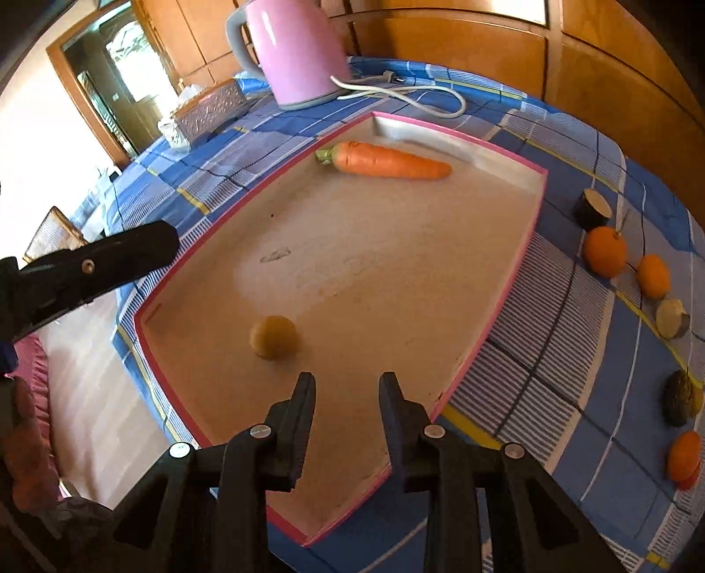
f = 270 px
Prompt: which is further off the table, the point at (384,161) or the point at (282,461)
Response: The point at (282,461)

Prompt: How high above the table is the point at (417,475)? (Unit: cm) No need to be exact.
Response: 6cm

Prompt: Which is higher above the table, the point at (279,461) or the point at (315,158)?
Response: The point at (279,461)

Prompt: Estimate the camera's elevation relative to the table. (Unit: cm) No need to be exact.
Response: 14cm

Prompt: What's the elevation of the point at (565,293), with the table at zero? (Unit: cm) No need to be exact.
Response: 0cm

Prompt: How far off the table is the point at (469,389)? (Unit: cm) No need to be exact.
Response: 0cm

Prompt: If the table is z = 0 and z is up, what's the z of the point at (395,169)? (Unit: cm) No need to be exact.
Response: 2cm

